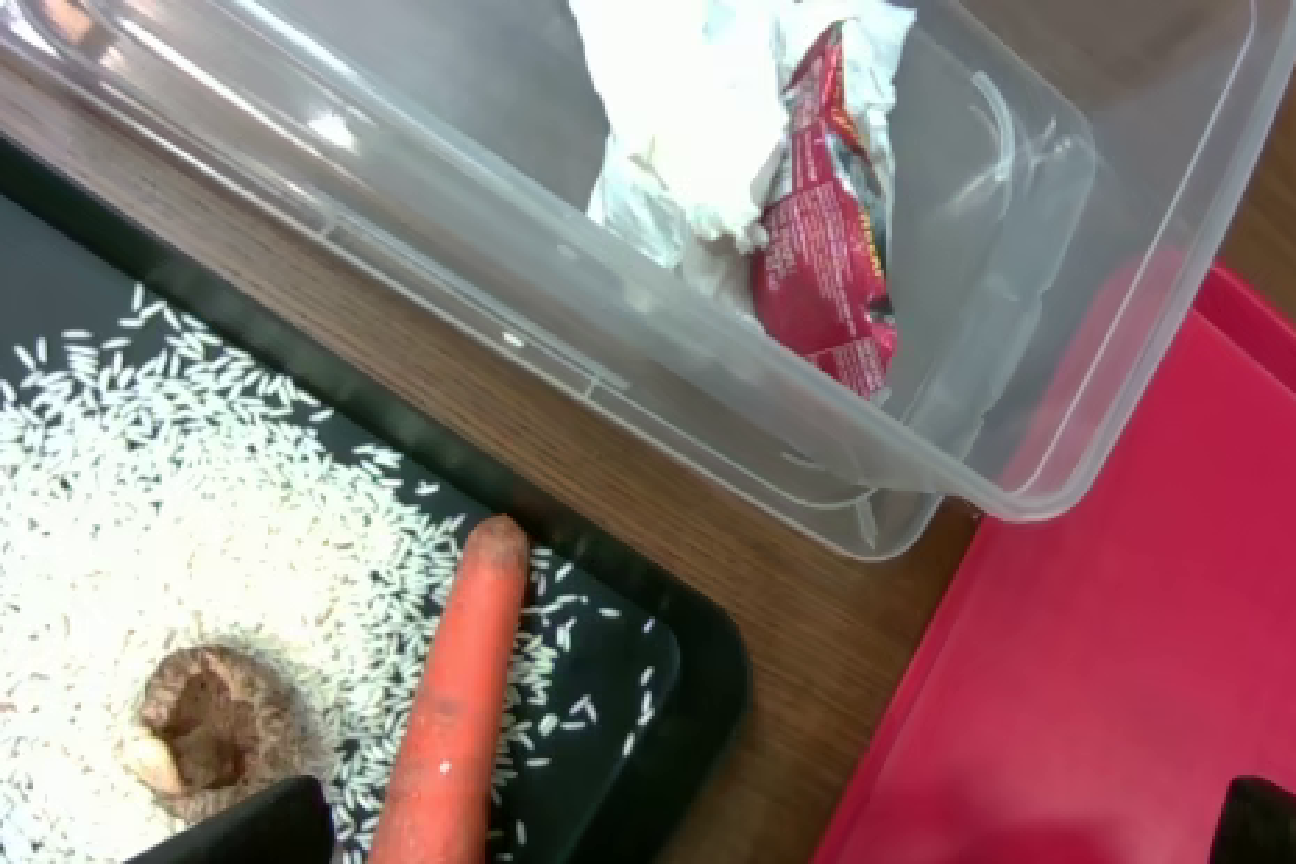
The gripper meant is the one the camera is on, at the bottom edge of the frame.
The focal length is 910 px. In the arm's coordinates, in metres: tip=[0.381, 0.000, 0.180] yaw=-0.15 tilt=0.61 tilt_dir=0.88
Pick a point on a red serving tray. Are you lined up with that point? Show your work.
Red serving tray: at (1277, 617)
Spot straight below the gripper: (563, 649)
Error right in the image ≈ 0.286 m
Error up in the image ≈ 0.005 m
Image right, in the arm's axes = (cos(yaw), sin(yaw)) = (cos(-0.15), sin(-0.15)) = (0.989, -0.149)
Image up, in the arm's axes = (-sin(yaw), cos(yaw)) = (0.149, 0.989)
Move = error right · image right + error up · image up = 0.286 · (0.989, -0.149) + 0.005 · (0.149, 0.989) = (0.284, -0.038) m
New position = tip + move = (0.381, 0.000) + (0.284, -0.038) = (0.665, -0.038) m
Distance to move = √(0.284² + (-0.038)²) = 0.287 m
Lined up (within 0.02 m)? 0.287 ≥ 0.02, so no
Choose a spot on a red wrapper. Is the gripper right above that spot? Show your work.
Red wrapper: at (826, 319)
Spot straight below the gripper: (563, 649)
Error right in the image ≈ 0.064 m
Error up in the image ≈ 0.095 m
Image right, in the arm's axes = (cos(yaw), sin(yaw)) = (cos(-0.15), sin(-0.15)) = (0.989, -0.149)
Image up, in the arm's axes = (-sin(yaw), cos(yaw)) = (0.149, 0.989)
Move = error right · image right + error up · image up = 0.064 · (0.989, -0.149) + 0.095 · (0.149, 0.989) = (0.077, 0.084) m
New position = tip + move = (0.381, 0.000) + (0.077, 0.084) = (0.458, 0.084) m
Distance to move = √(0.077² + 0.084²) = 0.114 m
Lined up (within 0.02 m)? 0.114 ≥ 0.02, so no
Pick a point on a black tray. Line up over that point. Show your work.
Black tray: at (34, 246)
Spot straight below the gripper: (563, 649)
Error right in the image ≈ -0.136 m
Error up in the image ≈ 0.106 m
Image right, in the arm's axes = (cos(yaw), sin(yaw)) = (cos(-0.15), sin(-0.15)) = (0.989, -0.149)
Image up, in the arm's axes = (-sin(yaw), cos(yaw)) = (0.149, 0.989)
Move = error right · image right + error up · image up = -0.136 · (0.989, -0.149) + 0.106 · (0.149, 0.989) = (-0.119, 0.125) m
New position = tip + move = (0.381, 0.000) + (-0.119, 0.125) = (0.262, 0.125) m
Distance to move = √((-0.119)² + 0.125²) = 0.173 m
Lined up before moving (within 0.02 m)? 0.173 ≥ 0.02, so no
